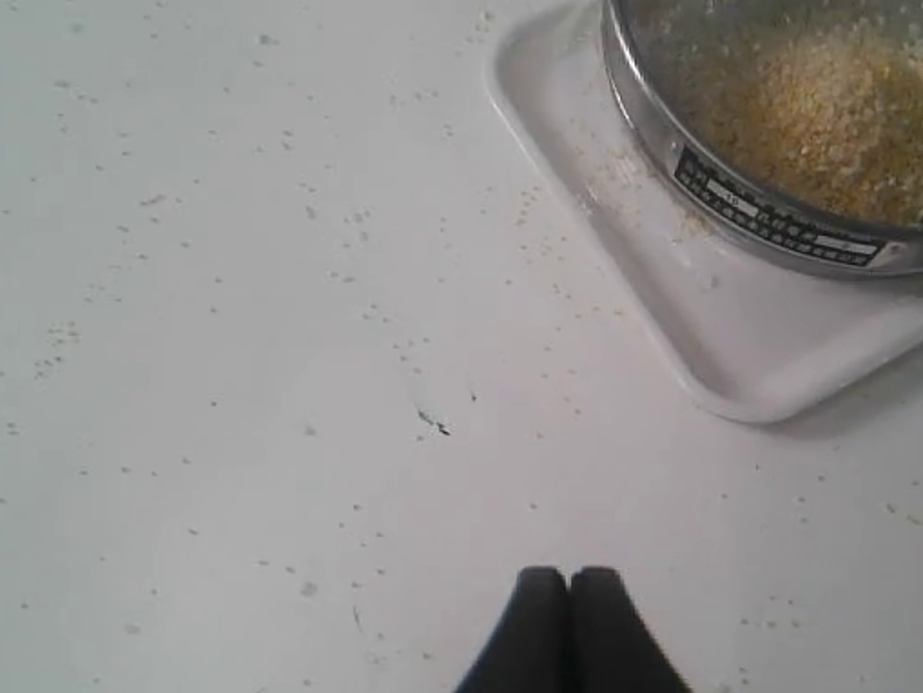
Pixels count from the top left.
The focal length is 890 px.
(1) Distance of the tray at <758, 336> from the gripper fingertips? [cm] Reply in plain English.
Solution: Measured from the fingertips, the tray at <758, 336> is 22.5cm away.
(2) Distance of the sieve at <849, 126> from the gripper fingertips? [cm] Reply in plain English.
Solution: Measured from the fingertips, the sieve at <849, 126> is 26.2cm away.
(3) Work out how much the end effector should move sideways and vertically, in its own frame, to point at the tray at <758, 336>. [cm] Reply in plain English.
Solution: The sideways and vertical offset from the gripper's axis to the tray at <758, 336> is 7.3cm right and 2.2cm down.
